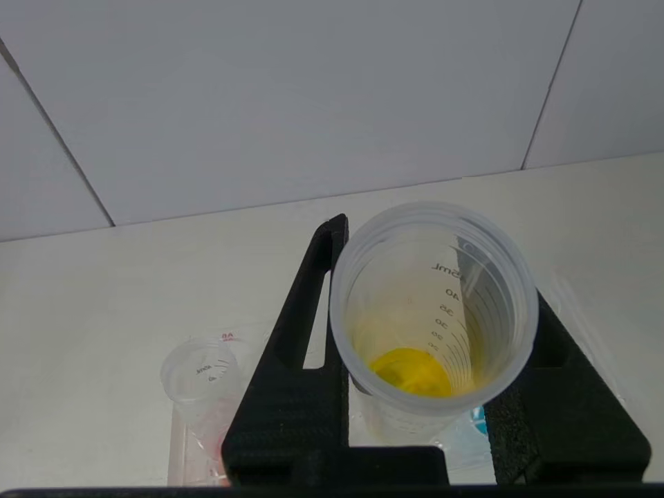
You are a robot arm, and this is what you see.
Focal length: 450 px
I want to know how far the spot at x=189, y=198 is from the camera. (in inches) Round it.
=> 16 inches
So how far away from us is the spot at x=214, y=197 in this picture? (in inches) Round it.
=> 16 inches
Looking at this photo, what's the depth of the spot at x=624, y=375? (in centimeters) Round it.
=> 31 centimeters
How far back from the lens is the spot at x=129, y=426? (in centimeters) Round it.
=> 31 centimeters
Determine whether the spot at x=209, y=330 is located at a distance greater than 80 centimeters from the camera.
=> Nope
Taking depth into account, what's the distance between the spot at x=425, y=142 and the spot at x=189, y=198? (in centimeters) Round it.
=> 21 centimeters
